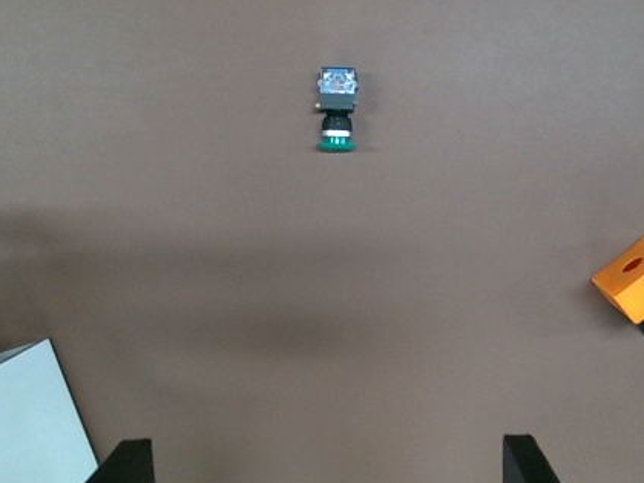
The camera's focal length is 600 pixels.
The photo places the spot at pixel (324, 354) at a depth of 64.1 centimetres.
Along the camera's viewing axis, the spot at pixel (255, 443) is 67.3 centimetres out.
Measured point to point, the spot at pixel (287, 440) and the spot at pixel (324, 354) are 11.1 centimetres apart.
